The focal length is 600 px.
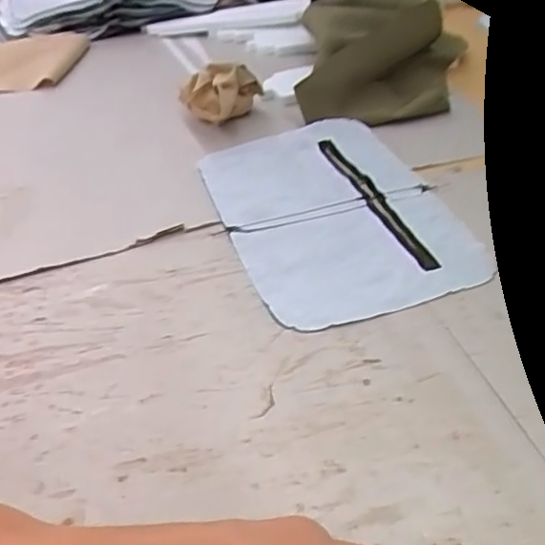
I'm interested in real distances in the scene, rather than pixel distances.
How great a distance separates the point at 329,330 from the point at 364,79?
0.255m

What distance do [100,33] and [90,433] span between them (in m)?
0.497

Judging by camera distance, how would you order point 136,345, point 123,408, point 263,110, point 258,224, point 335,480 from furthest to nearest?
point 263,110, point 258,224, point 136,345, point 123,408, point 335,480

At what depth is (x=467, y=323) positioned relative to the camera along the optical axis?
295 mm

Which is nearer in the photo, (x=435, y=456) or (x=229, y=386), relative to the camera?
(x=435, y=456)

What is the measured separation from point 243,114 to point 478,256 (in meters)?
0.229

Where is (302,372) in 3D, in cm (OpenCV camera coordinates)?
(1.4, 4.6, 27.6)

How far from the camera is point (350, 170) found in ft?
1.325

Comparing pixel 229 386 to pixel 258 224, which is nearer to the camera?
pixel 229 386

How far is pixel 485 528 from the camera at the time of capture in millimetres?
217

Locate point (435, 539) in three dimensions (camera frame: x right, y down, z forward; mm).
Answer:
(58, 95, 215)

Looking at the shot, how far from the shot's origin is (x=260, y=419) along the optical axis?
257mm

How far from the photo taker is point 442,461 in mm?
239

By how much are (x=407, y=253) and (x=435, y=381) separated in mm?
87

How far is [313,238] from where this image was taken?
35.3 cm

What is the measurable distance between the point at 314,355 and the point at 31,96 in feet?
1.264

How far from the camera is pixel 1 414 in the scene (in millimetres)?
261

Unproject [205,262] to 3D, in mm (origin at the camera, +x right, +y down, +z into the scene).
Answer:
(-38, -5, 339)

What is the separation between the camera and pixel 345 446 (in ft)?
0.805

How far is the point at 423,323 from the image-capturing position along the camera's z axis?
0.297m

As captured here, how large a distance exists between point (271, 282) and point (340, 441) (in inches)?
4.09

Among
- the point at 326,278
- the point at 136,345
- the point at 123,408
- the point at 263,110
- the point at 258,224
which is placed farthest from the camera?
the point at 263,110

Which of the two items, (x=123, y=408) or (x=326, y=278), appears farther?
(x=326, y=278)
